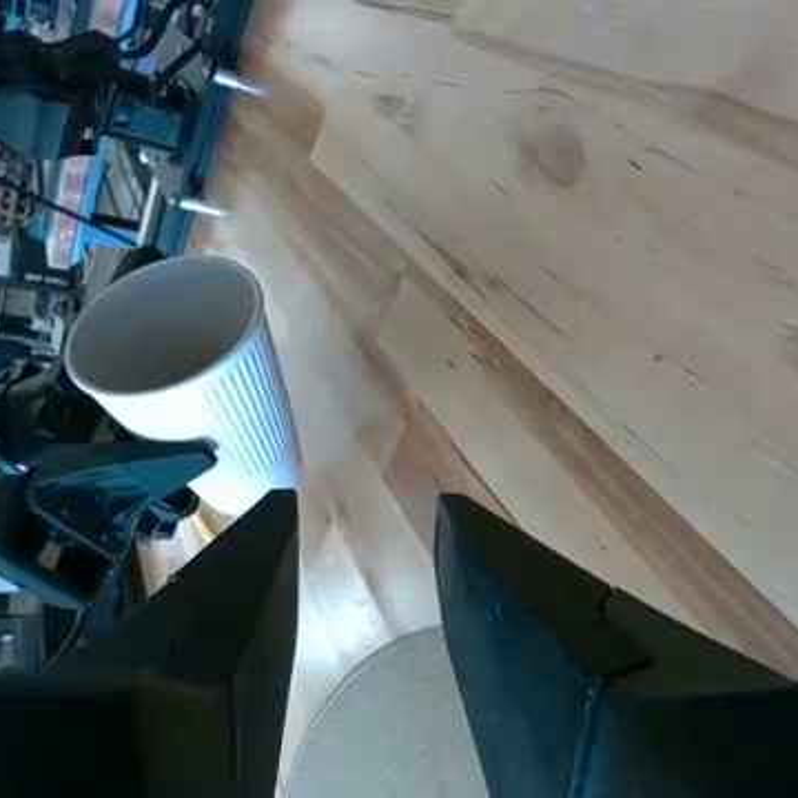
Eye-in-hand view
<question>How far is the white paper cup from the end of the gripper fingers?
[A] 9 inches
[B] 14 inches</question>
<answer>A</answer>
